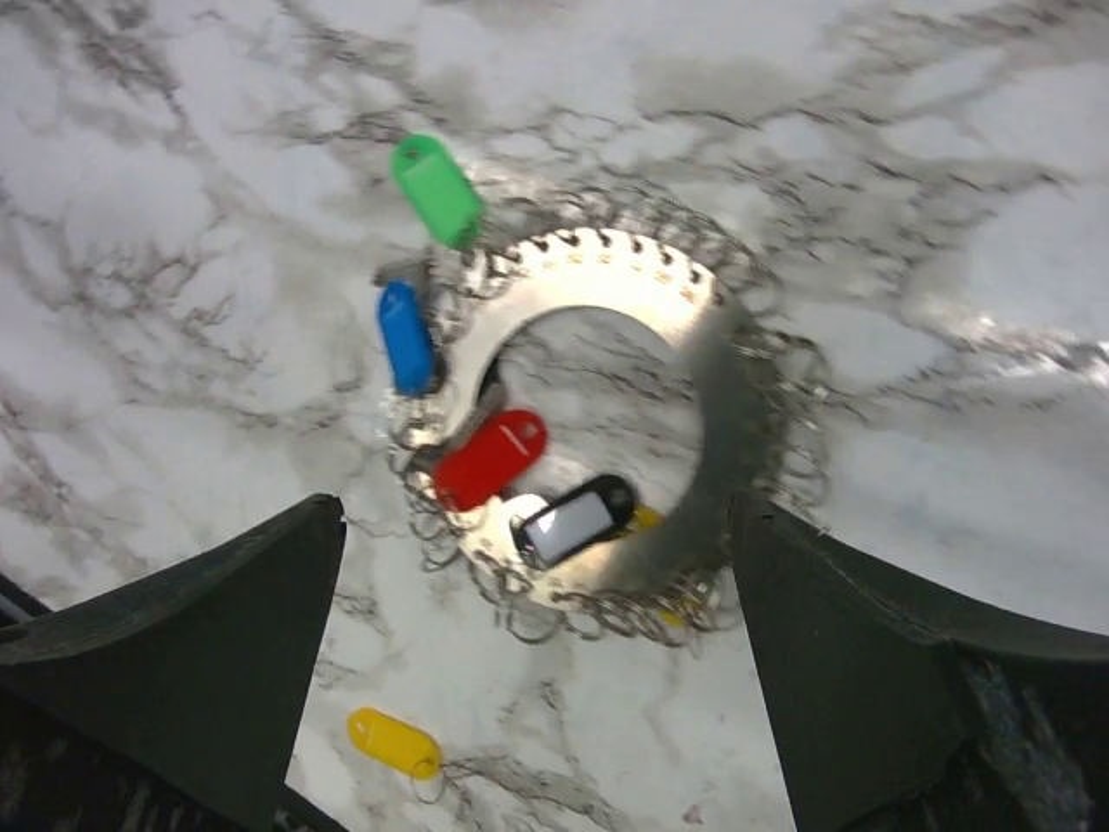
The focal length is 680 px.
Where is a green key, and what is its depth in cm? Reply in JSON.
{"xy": [428, 177], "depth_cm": 25.5}
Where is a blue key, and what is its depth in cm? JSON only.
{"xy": [406, 337], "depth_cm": 26.0}
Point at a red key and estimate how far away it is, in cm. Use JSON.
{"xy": [503, 449], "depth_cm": 25.5}
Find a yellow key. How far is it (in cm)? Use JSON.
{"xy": [390, 741], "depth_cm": 30.2}
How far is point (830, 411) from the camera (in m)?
0.22
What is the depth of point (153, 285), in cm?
32.4
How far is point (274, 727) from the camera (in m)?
0.11
